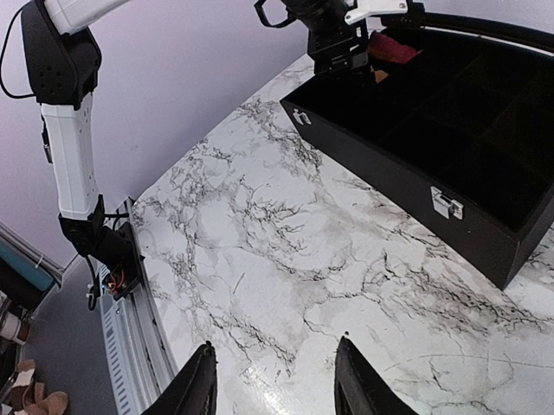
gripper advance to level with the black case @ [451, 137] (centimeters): 19
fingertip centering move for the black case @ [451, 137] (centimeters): right 17; up 4
